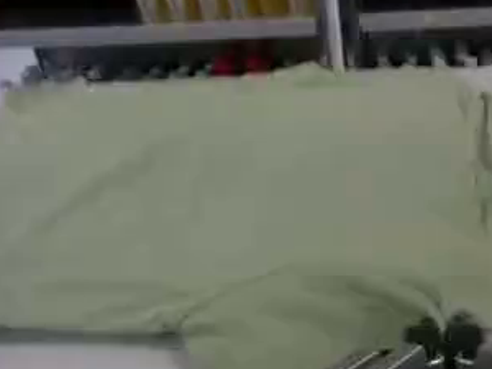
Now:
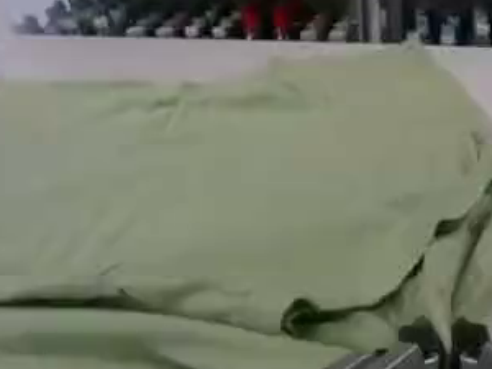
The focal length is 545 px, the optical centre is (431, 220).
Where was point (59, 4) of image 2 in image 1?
[33, 68]
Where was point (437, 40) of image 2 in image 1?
hidden
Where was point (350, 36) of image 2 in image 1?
hidden
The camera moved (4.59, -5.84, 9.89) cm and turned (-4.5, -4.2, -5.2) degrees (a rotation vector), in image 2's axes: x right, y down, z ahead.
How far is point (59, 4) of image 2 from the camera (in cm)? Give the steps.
Match in image 1: (33, 68)
Lens distortion: too large to triangulate
Estimated depth ~ 145.0 cm
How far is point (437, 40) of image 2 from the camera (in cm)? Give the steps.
Match in image 1: hidden, so can't triangulate
Estimated depth ~ 135.0 cm
